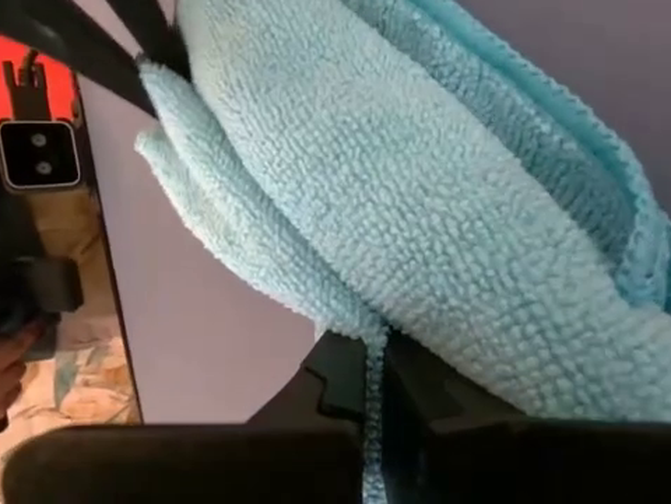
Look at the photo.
distance camera to the spot at x=533, y=342	3.0 inches
the spot at x=443, y=144 depth	3.6 inches
camera range to the spot at x=642, y=322	2.9 inches
the spot at x=13, y=364 camera depth	12.5 inches
